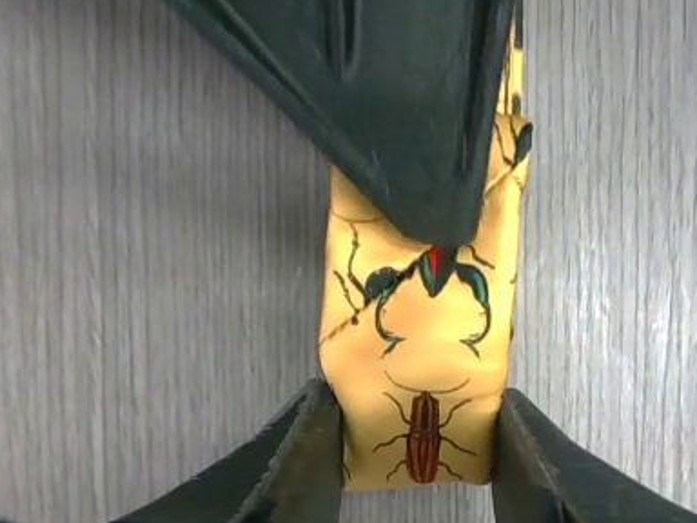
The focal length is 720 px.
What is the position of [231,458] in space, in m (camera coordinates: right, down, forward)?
(-0.017, 0.028, 0.102)

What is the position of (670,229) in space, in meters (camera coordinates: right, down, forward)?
(0.078, -0.008, 0.167)

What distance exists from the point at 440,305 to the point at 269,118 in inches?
2.98

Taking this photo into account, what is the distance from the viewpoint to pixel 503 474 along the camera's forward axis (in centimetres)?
11.8

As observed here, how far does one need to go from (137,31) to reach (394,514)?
13.3 cm

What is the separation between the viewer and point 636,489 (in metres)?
0.09

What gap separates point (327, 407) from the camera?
0.13m

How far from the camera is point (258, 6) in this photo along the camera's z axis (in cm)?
10.3

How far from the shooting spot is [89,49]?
18.4 cm

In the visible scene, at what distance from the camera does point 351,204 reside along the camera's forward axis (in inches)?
5.00

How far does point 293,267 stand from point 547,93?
75 mm

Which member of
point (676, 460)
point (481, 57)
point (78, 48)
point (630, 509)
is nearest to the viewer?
point (630, 509)

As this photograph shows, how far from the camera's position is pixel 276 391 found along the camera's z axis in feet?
0.58

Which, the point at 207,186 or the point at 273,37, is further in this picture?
the point at 207,186

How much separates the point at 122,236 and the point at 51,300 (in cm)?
2.3

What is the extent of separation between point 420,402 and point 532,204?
6.4 cm

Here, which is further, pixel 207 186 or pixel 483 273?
pixel 207 186

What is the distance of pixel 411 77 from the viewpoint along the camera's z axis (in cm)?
10.5

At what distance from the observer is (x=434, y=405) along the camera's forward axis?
0.429 ft

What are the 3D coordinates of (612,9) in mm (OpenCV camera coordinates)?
(64, -61, 170)

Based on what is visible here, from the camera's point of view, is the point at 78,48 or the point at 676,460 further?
the point at 78,48

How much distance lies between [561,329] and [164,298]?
0.10 metres

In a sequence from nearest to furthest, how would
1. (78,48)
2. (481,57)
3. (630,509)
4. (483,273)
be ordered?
(630,509) → (481,57) → (483,273) → (78,48)
